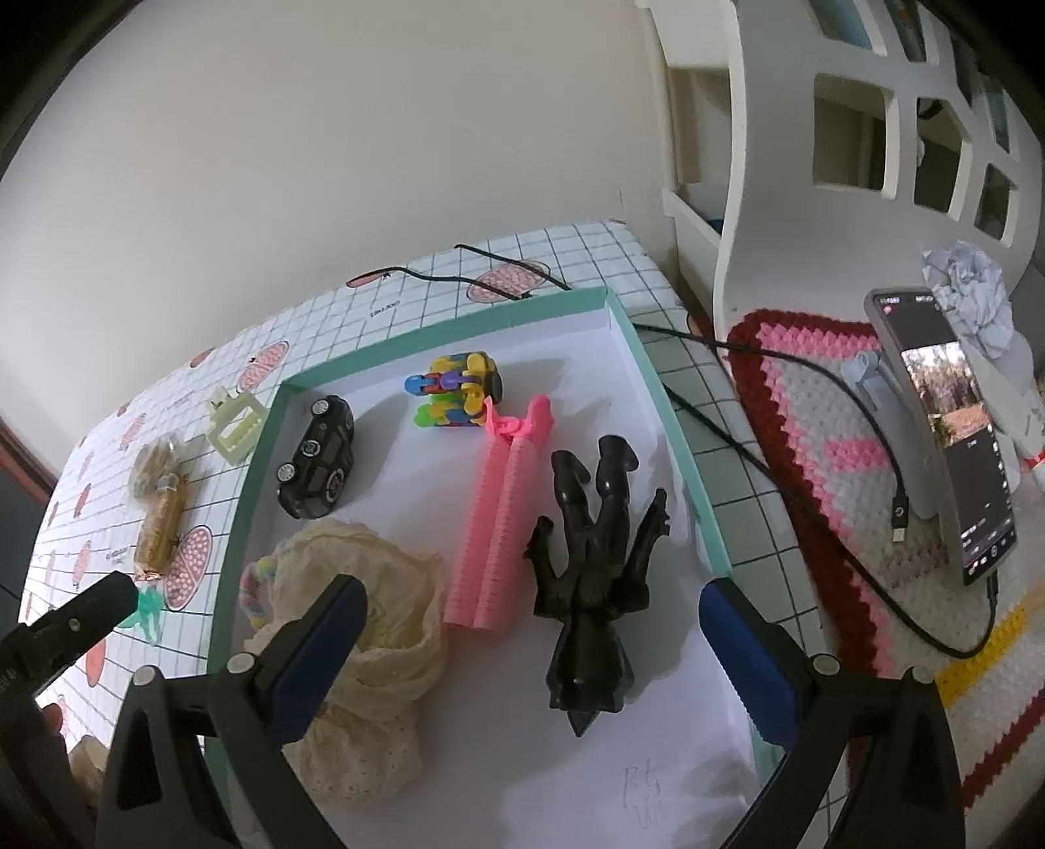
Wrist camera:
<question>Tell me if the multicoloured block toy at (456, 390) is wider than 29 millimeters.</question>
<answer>Yes</answer>
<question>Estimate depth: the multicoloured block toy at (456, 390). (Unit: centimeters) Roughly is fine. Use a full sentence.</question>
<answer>Along the camera's viewing axis, the multicoloured block toy at (456, 390) is 19 centimeters out.</answer>
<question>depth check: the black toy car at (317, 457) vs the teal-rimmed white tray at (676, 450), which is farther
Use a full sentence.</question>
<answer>From the camera's viewpoint, the farther of the black toy car at (317, 457) and the teal-rimmed white tray at (676, 450) is the black toy car.</answer>
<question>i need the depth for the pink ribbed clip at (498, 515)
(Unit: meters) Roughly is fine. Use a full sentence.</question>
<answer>Relative to the camera, the pink ribbed clip at (498, 515) sits at a depth of 0.16 meters.</answer>
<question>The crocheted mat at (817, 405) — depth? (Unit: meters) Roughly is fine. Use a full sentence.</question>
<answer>The range from the camera to the crocheted mat at (817, 405) is 0.19 meters.</answer>
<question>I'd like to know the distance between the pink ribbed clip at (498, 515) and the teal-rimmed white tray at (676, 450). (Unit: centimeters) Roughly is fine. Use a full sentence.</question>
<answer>Going straight from the pink ribbed clip at (498, 515) to the teal-rimmed white tray at (676, 450) covers 8 centimeters.</answer>
